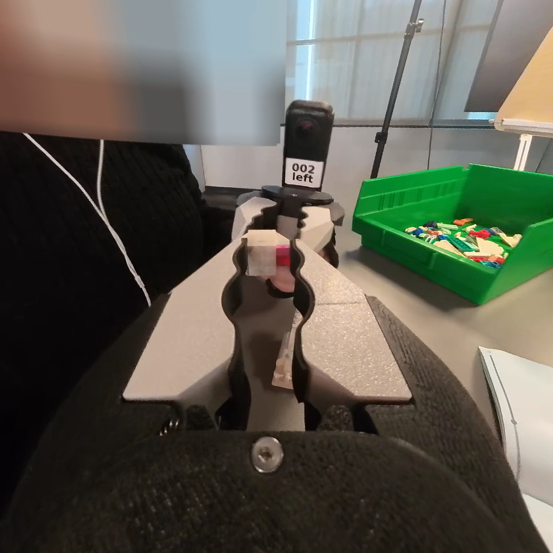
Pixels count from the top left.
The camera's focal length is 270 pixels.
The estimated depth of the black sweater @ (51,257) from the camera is 19.4 cm.
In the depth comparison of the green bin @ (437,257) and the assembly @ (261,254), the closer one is the assembly.
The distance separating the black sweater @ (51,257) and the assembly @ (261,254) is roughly 16.3 cm.
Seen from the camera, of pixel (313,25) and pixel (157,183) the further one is pixel (313,25).
